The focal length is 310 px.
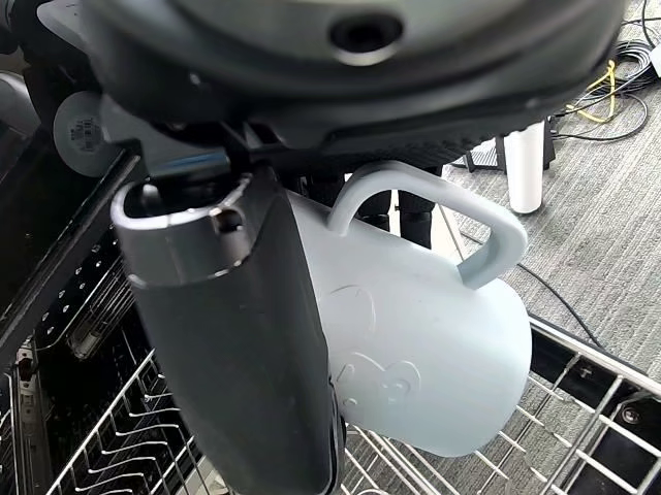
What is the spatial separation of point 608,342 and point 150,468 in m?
0.88

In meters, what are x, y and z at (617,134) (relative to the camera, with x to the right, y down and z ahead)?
(0.816, -0.351, 0.886)

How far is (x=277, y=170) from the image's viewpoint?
72 millimetres

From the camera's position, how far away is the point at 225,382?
0.07m

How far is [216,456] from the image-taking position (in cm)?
7.4

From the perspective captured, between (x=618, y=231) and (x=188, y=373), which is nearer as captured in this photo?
(x=188, y=373)

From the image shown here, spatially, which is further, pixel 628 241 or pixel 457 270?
pixel 628 241

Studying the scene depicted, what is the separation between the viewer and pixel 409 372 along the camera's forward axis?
103 millimetres

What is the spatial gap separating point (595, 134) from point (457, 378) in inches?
46.36

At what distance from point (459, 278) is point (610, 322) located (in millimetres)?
842

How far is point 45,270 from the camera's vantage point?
7.57 inches

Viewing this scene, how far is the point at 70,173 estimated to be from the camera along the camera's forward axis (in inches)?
7.02

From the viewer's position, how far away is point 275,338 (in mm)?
64

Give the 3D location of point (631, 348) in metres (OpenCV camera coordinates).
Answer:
(0.636, 0.194, 0.656)

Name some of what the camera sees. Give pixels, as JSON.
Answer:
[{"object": "handle", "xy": [505, 239]}, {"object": "white post", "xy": [525, 165]}]

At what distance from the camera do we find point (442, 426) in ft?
0.36

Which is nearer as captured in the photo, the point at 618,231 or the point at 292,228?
the point at 292,228

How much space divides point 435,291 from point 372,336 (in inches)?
1.03
